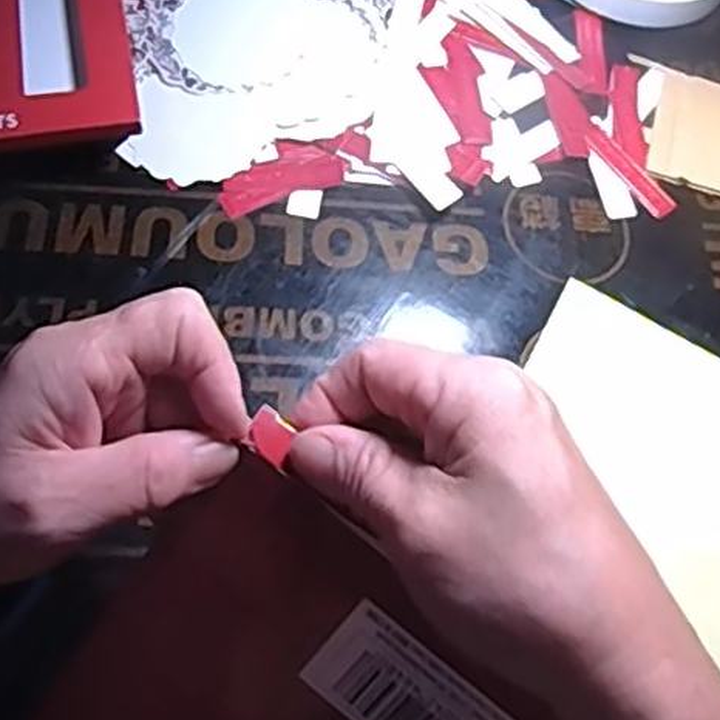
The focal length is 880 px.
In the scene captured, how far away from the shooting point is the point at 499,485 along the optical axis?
23.8cm

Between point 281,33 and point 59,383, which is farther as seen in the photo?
point 281,33

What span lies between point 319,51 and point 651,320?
8.31 inches

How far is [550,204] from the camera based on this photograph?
0.438m

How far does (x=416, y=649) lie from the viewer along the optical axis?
28.9cm

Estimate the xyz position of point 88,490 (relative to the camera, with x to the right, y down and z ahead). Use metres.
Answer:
(-0.078, 0.036, 0.257)

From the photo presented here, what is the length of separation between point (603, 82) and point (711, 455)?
0.201m

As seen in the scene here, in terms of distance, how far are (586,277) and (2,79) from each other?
0.940ft

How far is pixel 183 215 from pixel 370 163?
0.313 ft

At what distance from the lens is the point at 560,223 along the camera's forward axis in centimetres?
43.5

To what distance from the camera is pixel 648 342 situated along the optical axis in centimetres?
41.5

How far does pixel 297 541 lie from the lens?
0.386 metres

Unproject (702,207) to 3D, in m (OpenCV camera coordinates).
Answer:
(0.173, -0.078, 0.448)

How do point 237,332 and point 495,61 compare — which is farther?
point 495,61

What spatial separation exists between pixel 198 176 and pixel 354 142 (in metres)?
0.080

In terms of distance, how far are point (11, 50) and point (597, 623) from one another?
13.45 inches

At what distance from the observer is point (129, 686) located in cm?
36.6

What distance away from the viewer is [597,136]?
17.85 inches

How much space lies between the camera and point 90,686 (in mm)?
361

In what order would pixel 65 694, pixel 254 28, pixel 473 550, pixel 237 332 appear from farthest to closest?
pixel 254 28 → pixel 237 332 → pixel 65 694 → pixel 473 550

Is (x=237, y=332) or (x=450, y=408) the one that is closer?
(x=450, y=408)

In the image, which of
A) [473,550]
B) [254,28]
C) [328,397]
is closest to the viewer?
[473,550]

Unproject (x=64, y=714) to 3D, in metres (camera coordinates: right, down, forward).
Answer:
(-0.113, 0.132, 0.356)
